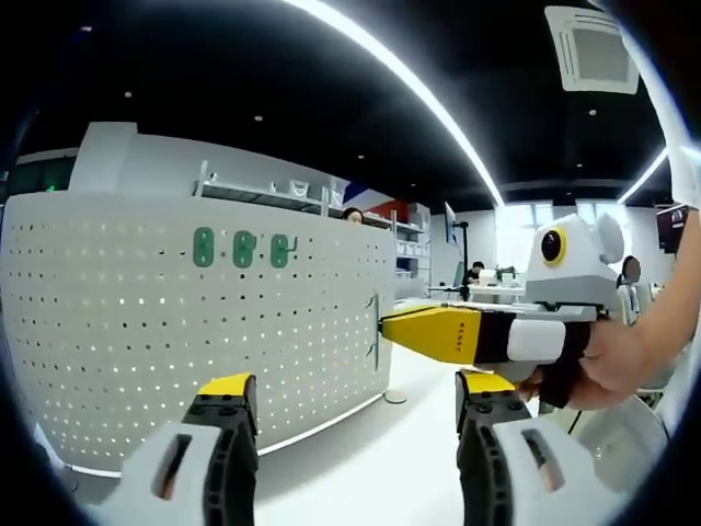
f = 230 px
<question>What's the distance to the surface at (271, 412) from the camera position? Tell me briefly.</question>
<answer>About 0.276 metres from the camera.</answer>
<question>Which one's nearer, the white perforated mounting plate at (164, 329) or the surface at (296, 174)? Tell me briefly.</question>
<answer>The white perforated mounting plate at (164, 329).</answer>
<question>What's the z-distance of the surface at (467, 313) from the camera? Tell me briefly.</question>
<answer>Around 0.095 metres.</answer>
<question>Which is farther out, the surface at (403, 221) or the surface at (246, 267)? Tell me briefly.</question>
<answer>The surface at (403, 221), it's more distant.</answer>
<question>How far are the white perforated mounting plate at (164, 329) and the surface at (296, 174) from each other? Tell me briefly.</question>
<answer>3.336 metres or so.</answer>
